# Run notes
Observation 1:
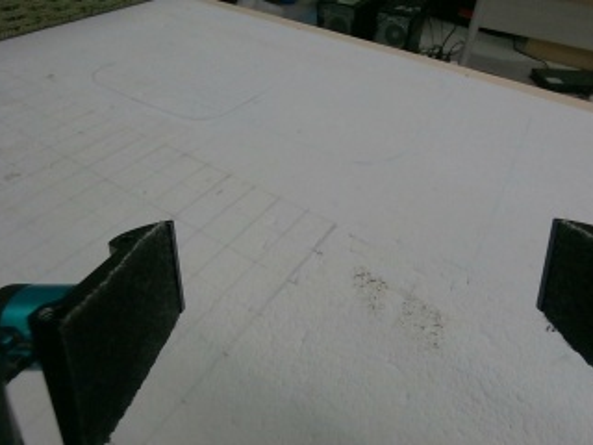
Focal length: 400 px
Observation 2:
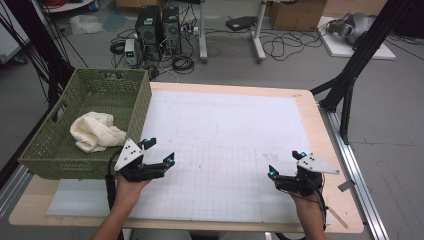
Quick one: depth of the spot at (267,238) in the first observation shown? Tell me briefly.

It's about 8.7 inches away.

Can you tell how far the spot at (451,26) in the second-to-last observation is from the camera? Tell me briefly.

92.3 inches from the camera.

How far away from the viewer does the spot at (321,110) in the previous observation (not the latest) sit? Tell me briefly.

Maybe 12.9 inches.

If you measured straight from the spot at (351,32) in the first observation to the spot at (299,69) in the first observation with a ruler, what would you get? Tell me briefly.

Straight line: 53.5 inches.

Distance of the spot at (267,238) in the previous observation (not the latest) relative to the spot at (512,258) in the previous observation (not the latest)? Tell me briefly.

Somewhere around 5.3 inches.

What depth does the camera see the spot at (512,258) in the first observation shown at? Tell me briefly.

8.4 inches from the camera.

